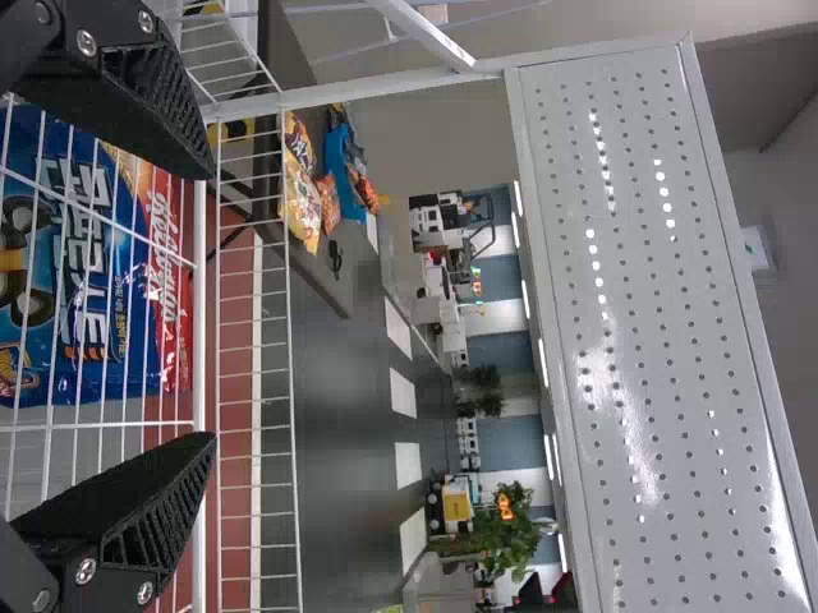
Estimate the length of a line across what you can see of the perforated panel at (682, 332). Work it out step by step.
True size ≈ 19.3 cm
Edge pixels: (544, 354), (761, 320)
Size in pixels = √((761 - 544)² + (354 - 320)²) = 220 px
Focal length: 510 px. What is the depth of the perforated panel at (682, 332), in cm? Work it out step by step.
Distance = focal length × true size / size in pixels = 510 × 19.3 / 220 = 44.7 cm
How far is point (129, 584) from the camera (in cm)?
10.5
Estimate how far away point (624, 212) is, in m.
0.476
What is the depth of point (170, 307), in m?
0.495
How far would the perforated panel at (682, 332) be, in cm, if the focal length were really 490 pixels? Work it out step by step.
Distance = focal length × true size / size in pixels = 490 × 19.3 / 220 = 43.0 cm
